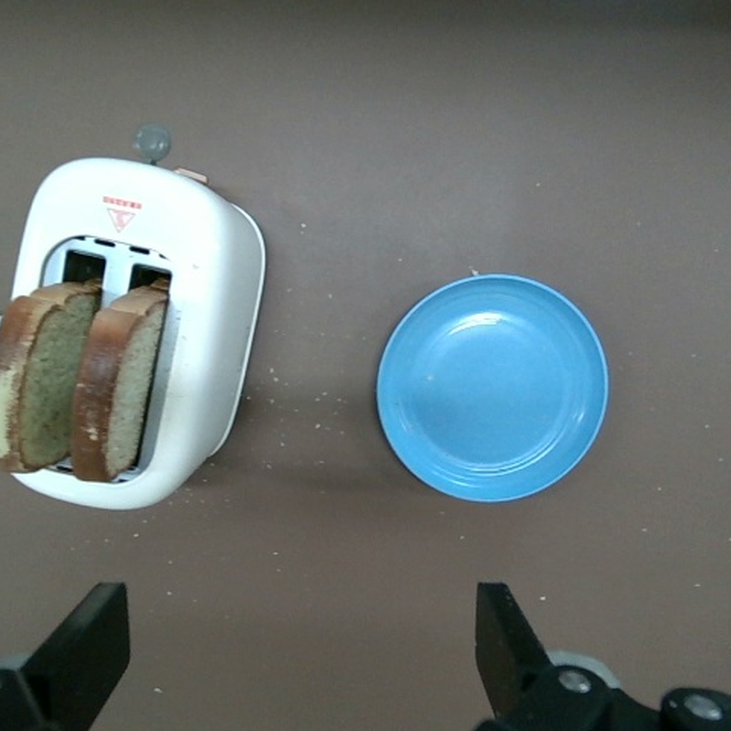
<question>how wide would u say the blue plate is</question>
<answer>19.6 cm</answer>
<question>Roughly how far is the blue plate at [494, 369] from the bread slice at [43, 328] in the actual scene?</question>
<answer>35.9 cm</answer>
